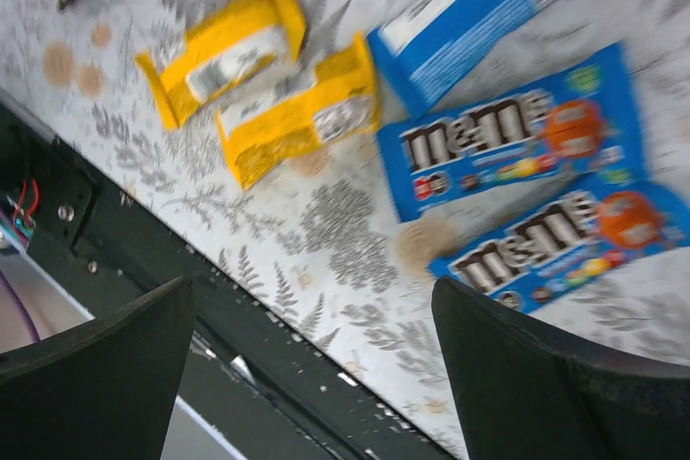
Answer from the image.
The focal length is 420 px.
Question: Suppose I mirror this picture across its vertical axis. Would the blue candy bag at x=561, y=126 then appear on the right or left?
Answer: Left.

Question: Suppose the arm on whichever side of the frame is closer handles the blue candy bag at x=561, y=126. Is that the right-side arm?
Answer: Yes.

